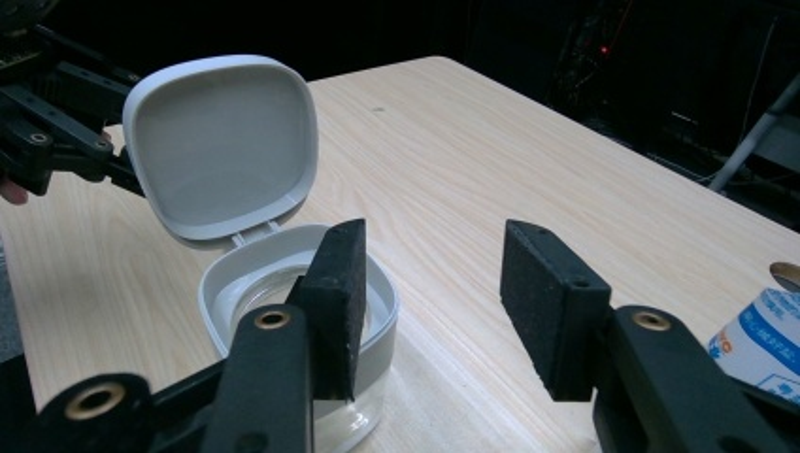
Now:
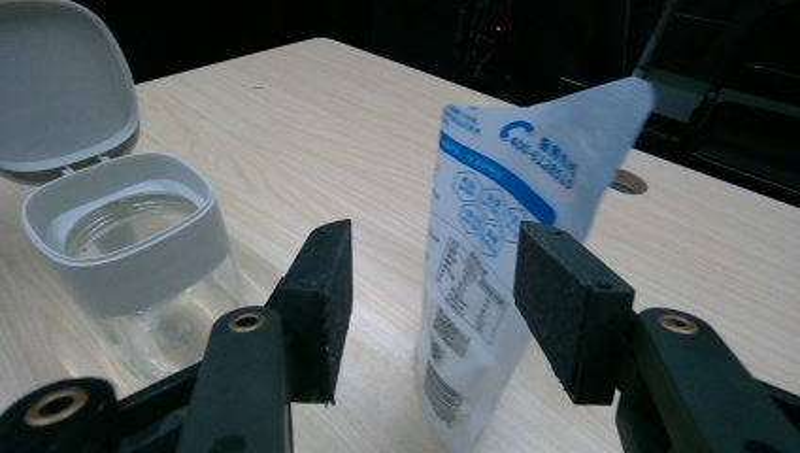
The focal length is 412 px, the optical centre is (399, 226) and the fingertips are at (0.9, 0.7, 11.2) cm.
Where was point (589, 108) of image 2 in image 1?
out of view
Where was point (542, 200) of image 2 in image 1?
out of view
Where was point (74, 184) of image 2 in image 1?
[244, 255]
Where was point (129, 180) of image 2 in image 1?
[289, 250]
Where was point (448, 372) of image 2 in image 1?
out of view
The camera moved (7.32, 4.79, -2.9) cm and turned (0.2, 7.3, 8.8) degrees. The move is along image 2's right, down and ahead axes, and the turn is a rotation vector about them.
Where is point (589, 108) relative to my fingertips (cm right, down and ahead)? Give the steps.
Same point in image 1: out of view, so can't triangulate
Depth by eye ≈ 11.1 cm
Right of the camera = (x − centre x) × depth / focal length = (589 − 399) × 11.1 / 412 = 5.1 cm
Down from the camera = (y − centre y) × depth / focal length = (108 − 226) × 11.1 / 412 = -3.2 cm
From the fingertips = (right, down, depth) − fingertips = (5.1, -3.2, 11.1) − (0.9, 0.7, 11.2) = (4.2, -3.9, -0.1) cm
Would the fingertips close on that exact spot? no
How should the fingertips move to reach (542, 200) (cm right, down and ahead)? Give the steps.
Same point in image 1: out of view, so can't triangulate
Depth by eye ≈ 13.2 cm
Right of the camera = (x − centre x) × depth / focal length = (542 − 399) × 13.2 / 412 = 4.6 cm
Down from the camera = (y − centre y) × depth / focal length = (200 − 226) × 13.2 / 412 = -0.8 cm
From the fingertips = (right, down, depth) − fingertips = (4.6, -0.8, 13.2) − (0.9, 0.7, 11.2) = (3.7, -1.5, 2.0) cm
Would the fingertips close on that exact spot? no
